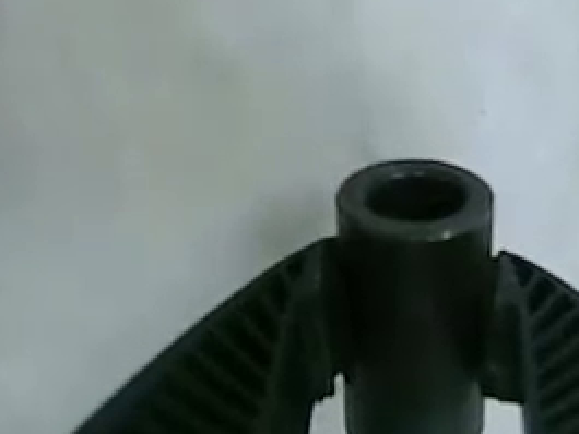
Distance, the surface at [501, 46] to the upright black sleeve at [411, 308] in m?
0.041 meters.
Looking at this photo, what's the depth of the upright black sleeve at [411, 308] in m?
0.117 meters.
Distance from the surface at [379, 49] to the surface at [121, 121] in m?
0.038 meters.
